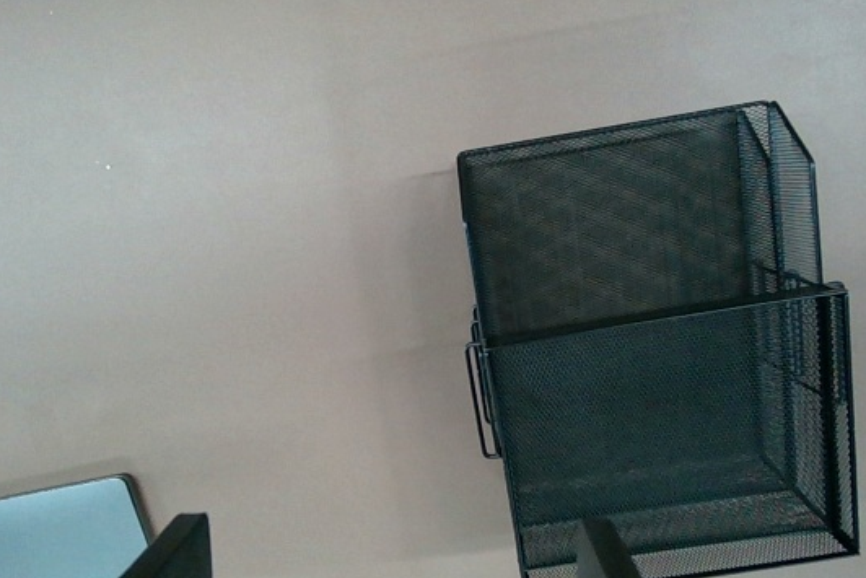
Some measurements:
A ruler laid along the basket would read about 0.370 m.
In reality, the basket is 0.260 m wide.
